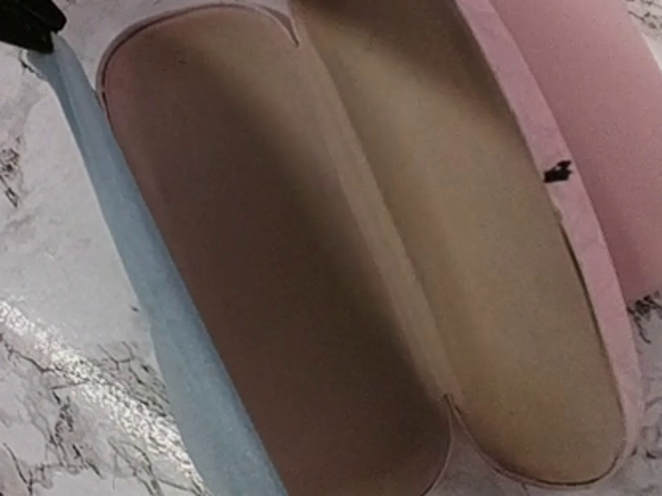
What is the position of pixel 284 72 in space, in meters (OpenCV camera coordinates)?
(-0.014, -0.052, 0.158)

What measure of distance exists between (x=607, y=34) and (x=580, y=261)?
0.280 feet

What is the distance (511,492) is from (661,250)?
0.09 meters

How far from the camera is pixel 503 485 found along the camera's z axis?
6.04 inches

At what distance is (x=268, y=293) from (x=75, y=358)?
71mm

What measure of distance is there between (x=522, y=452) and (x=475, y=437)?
0.02m

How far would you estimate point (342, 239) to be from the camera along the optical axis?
154 millimetres

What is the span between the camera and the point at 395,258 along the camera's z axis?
152mm

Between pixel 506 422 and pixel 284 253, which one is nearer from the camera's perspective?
pixel 506 422

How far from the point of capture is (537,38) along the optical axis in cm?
13.7

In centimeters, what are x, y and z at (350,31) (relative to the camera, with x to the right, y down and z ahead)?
(0.6, -5.9, 14.3)

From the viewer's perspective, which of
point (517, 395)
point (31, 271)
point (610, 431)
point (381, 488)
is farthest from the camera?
point (31, 271)

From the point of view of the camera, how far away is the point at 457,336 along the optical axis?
0.14 m

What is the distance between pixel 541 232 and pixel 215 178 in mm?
91

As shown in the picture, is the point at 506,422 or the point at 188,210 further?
the point at 188,210

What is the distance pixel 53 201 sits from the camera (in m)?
0.17

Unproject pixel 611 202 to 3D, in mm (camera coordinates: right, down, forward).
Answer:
(74, -12, 132)

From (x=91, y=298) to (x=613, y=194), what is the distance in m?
0.16

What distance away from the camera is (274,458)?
0.14 metres

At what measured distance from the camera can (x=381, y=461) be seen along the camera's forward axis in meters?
0.15

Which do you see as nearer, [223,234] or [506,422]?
[506,422]

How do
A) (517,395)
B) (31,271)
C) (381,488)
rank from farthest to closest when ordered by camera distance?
(31,271), (381,488), (517,395)

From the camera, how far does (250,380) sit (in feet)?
0.48
